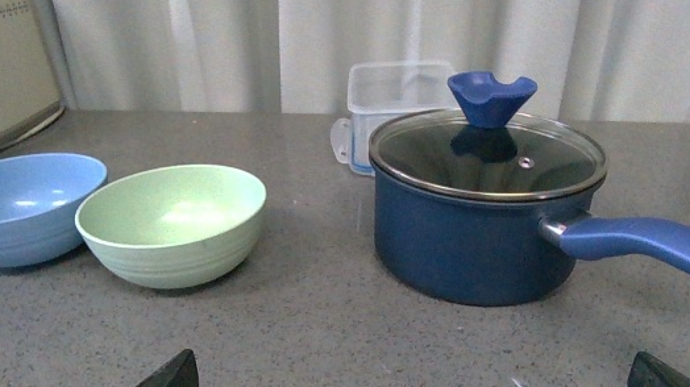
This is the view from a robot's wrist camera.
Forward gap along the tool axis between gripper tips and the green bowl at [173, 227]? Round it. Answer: ~0.32 m.
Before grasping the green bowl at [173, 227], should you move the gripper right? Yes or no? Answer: No.
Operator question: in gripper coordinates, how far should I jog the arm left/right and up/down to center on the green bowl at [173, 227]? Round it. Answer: 0.17 m left, 0.14 m down.
